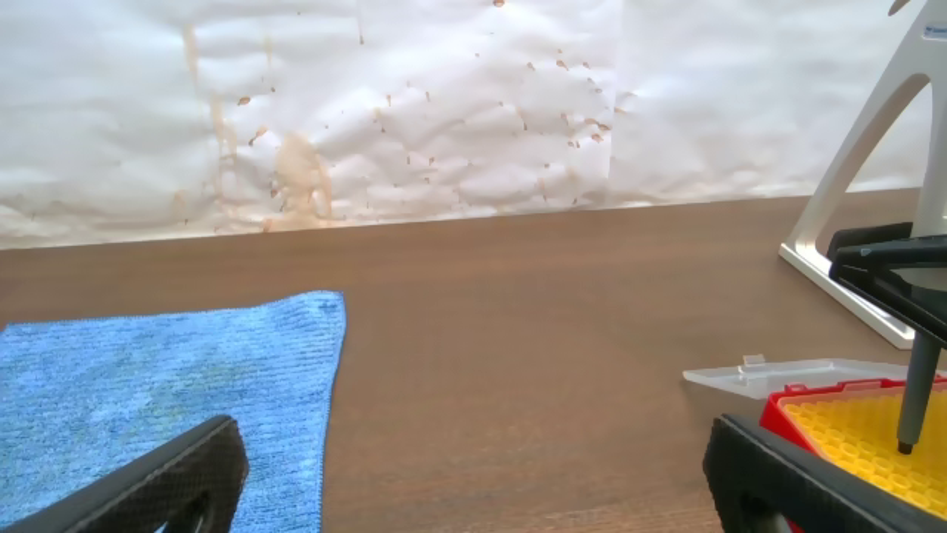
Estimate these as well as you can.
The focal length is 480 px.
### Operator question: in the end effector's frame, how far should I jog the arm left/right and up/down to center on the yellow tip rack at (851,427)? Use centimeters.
19 to the right; 11 down

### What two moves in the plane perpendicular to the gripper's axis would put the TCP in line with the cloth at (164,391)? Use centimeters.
23 to the left; 16 down

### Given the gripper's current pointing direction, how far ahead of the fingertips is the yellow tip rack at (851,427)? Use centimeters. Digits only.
12

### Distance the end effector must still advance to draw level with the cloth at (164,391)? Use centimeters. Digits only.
19

